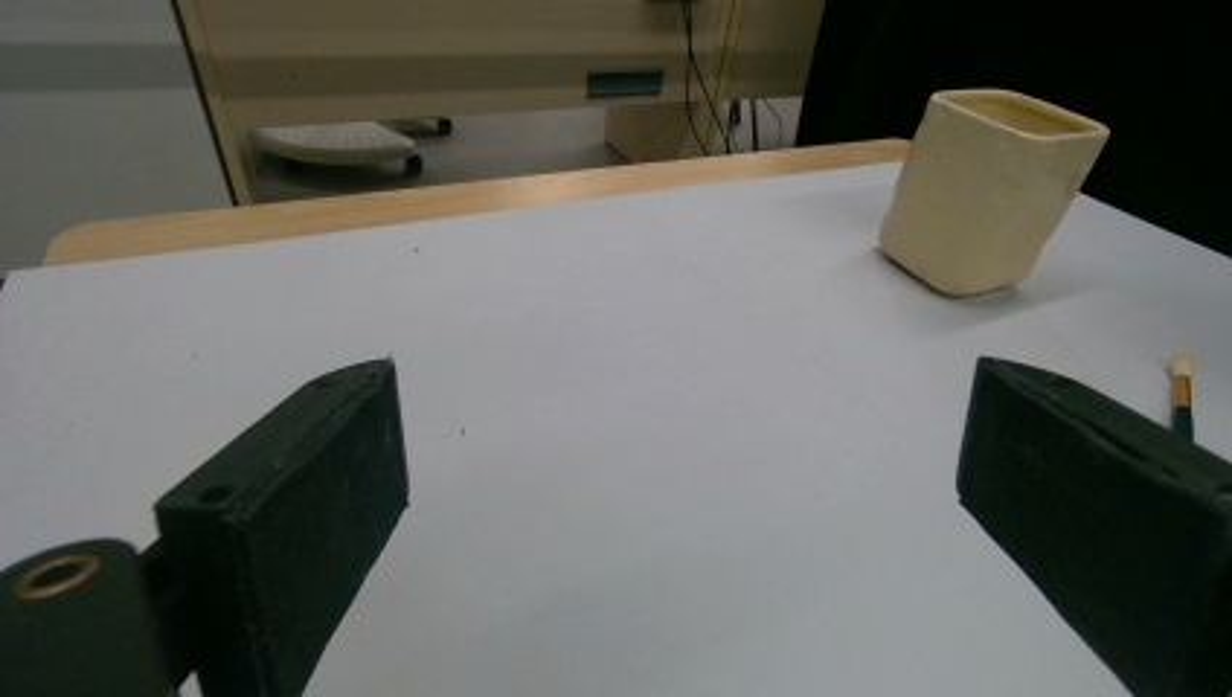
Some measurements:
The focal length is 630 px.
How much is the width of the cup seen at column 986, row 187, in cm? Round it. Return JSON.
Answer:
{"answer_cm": 10}
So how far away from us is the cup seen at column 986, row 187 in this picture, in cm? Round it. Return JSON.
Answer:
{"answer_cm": 36}
